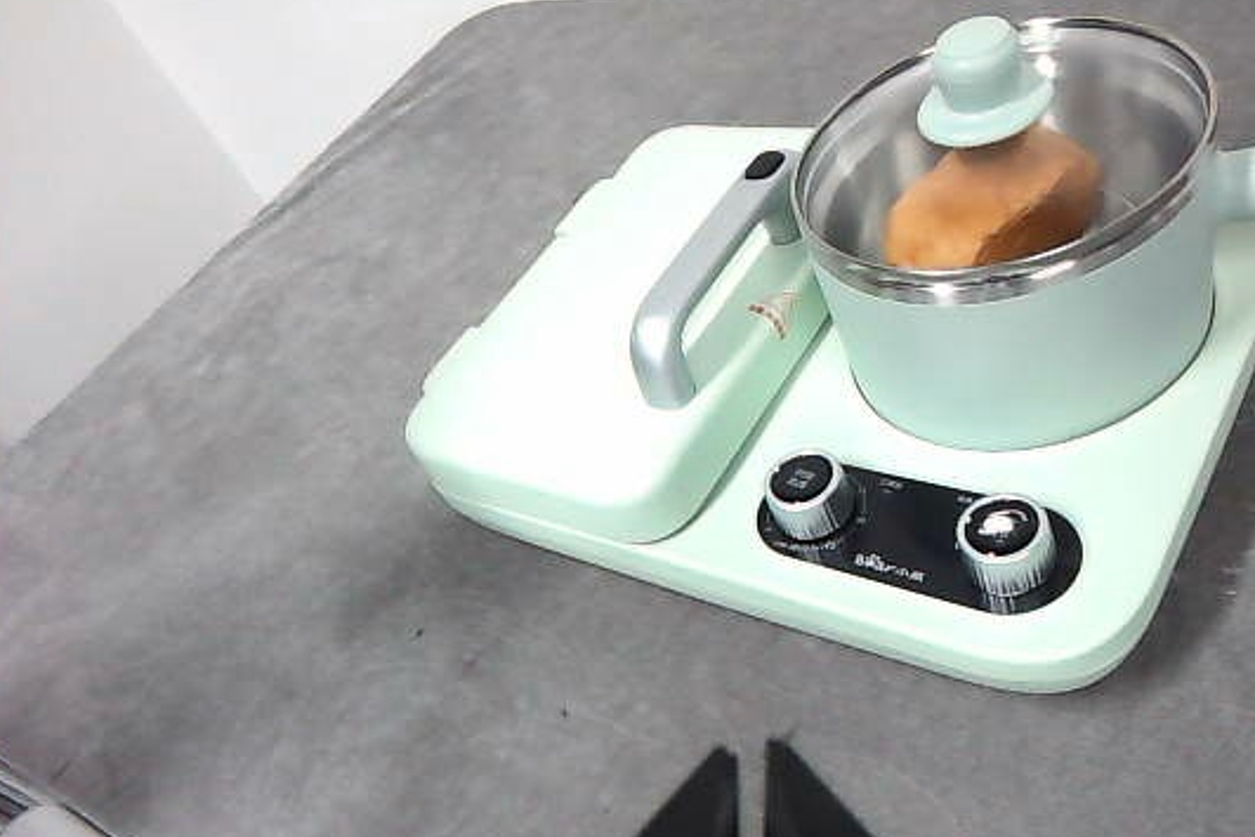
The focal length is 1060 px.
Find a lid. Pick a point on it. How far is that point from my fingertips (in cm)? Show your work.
Where the fingertips would meet: at (753, 782), depth: about 12.3 cm
Lid: at (1116, 83), depth: about 41.2 cm
Forward = object depth - fingertip depth = 41.2 - 12.3 = 28.9 cm
Right of the fingertips: about 14.2 cm
Down from the fingertips: about -20.1 cm
Total distance = sqrt(forward^2 + right^2 + down^2) = sqrt(28.9^2 + 14.2^2 + (-20.1)^2) = 38.0 cm
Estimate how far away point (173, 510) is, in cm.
69.3
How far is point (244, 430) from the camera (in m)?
0.726
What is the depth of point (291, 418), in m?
0.715
